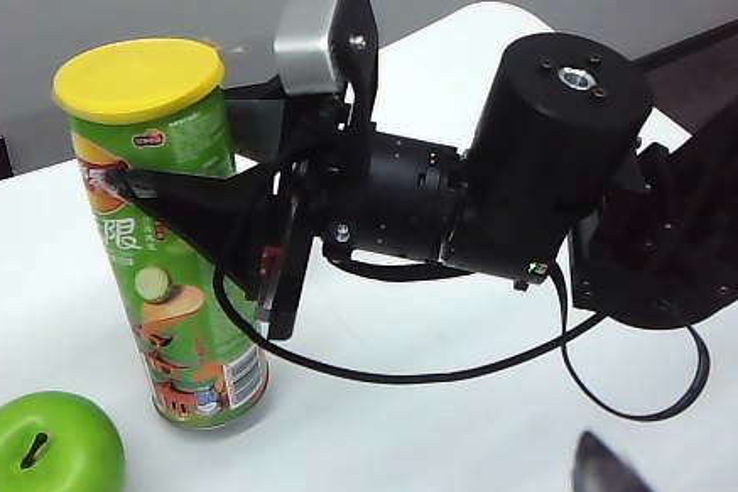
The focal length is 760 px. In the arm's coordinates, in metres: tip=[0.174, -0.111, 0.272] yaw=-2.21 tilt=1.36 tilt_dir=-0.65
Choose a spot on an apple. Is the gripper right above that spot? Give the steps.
Apple: pixel (46, 470)
Where the gripper would land: below the image
Error right in the image ≈ -0.114 m
Error up in the image ≈ 0.122 m
Image right, in the arm's axes = (cos(yaw), sin(yaw)) = (cos(-2.21), sin(-2.21)) = (-0.597, -0.803)
Image up, in the arm's axes = (-sin(yaw), cos(yaw)) = (0.803, -0.597)
Move = error right * image right + error up * image up = -0.114 * (-0.597, -0.803) + 0.122 * (0.803, -0.597) = (0.166, 0.019) m
Target = tip + move = (0.174, -0.111) + (0.166, 0.019) = (0.340, -0.092) m
Length of the move = sqrt(0.166^2 + 0.019^2) = 0.167 m
Lined up (within 0.02 m)? 0.167 >= 0.02, so no
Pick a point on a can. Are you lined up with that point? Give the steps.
Can: pixel (171, 251)
Where the gripper would land: below the image
Error right in the image ≈ -0.061 m
Error up in the image ≈ 0.180 m
Image right, in the arm's axes = (cos(yaw), sin(yaw)) = (cos(-2.21), sin(-2.21)) = (-0.597, -0.803)
Image up, in the arm's axes = (-sin(yaw), cos(yaw)) = (0.803, -0.597)
Move = error right * image right + error up * image up = -0.061 * (-0.597, -0.803) + 0.180 * (0.803, -0.597) = (0.181, -0.058) m
Target = tip + move = (0.174, -0.111) + (0.181, -0.058) = (0.355, -0.169) m
Length of the move = sqrt(0.181^2 + (-0.058)^2) = 0.190 m
Lined up (within 0.02 m)? 0.190 >= 0.02, so no
